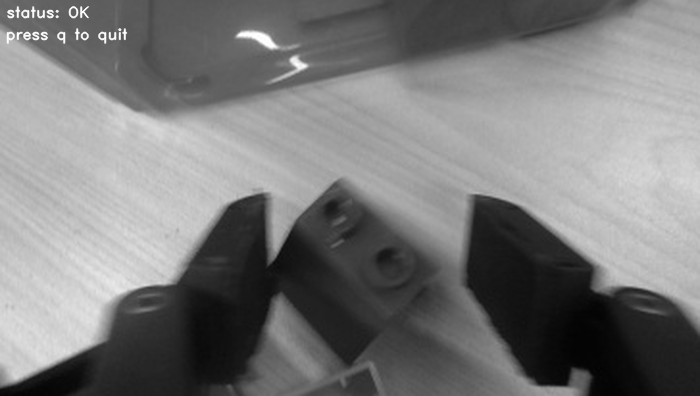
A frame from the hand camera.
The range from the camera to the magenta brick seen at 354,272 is 0.091 metres.
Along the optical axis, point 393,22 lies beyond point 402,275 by 0.057 metres.
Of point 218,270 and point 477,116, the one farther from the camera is point 477,116.
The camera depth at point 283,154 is 0.137 metres.
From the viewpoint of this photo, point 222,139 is 0.141 metres away.
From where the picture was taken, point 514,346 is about 0.077 metres away.
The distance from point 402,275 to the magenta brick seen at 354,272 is 0.011 metres.
